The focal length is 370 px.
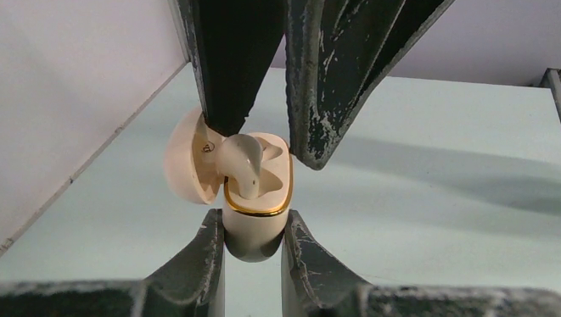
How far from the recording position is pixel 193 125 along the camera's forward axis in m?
0.121

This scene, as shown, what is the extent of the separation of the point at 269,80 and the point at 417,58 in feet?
0.960

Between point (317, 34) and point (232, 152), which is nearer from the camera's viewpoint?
point (317, 34)

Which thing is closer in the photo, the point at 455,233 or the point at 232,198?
the point at 232,198

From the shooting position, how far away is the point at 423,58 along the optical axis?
72.9 cm

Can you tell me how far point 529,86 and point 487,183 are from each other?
1.066ft

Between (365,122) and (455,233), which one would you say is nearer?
(455,233)

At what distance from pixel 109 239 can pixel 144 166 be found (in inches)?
5.59

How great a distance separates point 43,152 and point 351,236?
473 millimetres

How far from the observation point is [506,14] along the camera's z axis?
0.638 m

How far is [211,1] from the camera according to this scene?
0.111 meters

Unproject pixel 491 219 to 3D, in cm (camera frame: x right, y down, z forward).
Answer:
(25.7, 7.4, 45.2)

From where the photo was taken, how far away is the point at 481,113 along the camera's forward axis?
60.4 cm

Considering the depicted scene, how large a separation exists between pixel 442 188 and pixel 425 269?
132 millimetres

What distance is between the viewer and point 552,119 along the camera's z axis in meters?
0.577

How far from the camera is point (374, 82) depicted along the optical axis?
0.110 m

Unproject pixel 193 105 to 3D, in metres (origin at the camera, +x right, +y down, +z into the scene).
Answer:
(-0.169, -0.102, 0.701)

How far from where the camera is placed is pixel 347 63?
9.8 centimetres

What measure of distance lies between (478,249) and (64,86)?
2.055 feet

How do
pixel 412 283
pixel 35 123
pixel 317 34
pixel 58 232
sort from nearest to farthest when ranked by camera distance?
pixel 317 34
pixel 412 283
pixel 58 232
pixel 35 123

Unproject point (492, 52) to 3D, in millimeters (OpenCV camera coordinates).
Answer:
(384, -193, 684)

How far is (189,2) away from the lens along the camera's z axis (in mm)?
108

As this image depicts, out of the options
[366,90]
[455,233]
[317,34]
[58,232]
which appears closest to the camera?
[317,34]
